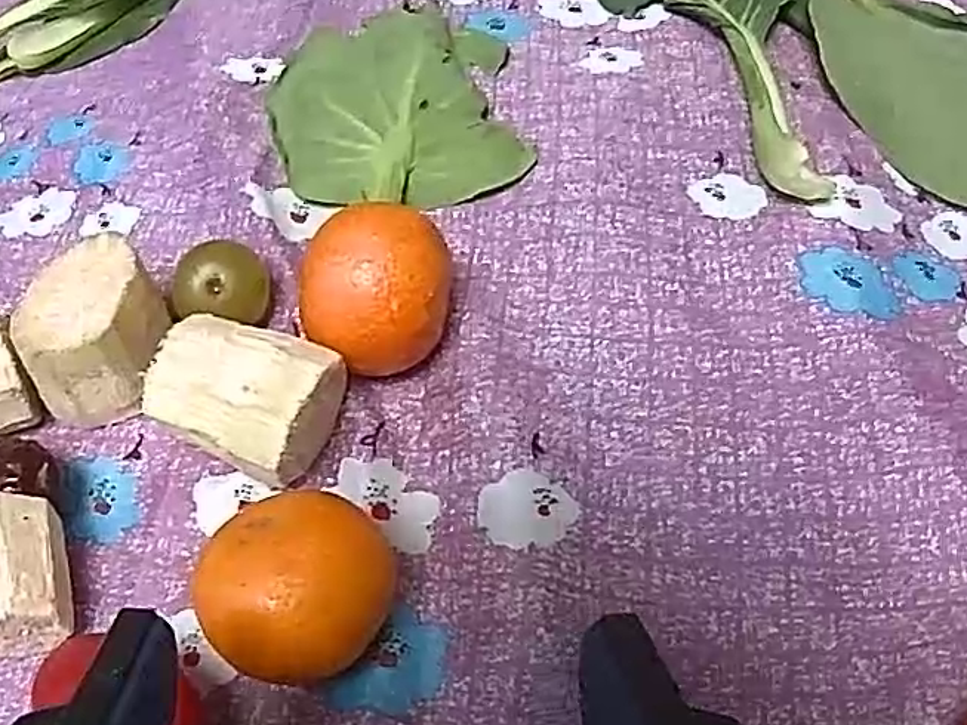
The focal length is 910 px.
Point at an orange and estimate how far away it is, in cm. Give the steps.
Location: (295, 582)
Edges: (225, 657), (367, 515)
Span in pixels = √((367 − 225)² + (657 − 515)²) = 201 px
Actual span ≈ 3.5 cm
Distance from the camera = focal length × actual span ÷ span in pixels = 910 × 3.5 ÷ 201 = 15.8 cm
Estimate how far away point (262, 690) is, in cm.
16.5
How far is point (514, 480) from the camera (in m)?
0.182
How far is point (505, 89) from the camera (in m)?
0.264
